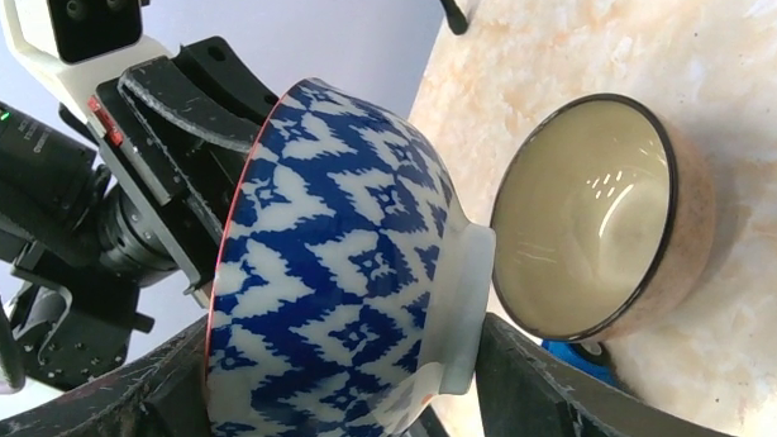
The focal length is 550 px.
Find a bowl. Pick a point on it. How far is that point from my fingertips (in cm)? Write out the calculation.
Where the fingertips would meet: pixel (351, 323), depth ≈ 14.9 cm
Bowl: pixel (605, 199), depth ≈ 33.3 cm
Ahead = object depth − fingertip depth = 33.3 − 14.9 = 18.4 cm
Right of the fingertips ≈ 15.0 cm
Down from the fingertips ≈ -5.0 cm
Total distance = √(ahead² + right² + down²) = √(18.4² + 15.0² + (-5.0)²) = 24.3 cm
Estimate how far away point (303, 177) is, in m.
0.115
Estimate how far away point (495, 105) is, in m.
0.488
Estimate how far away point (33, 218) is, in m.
0.260
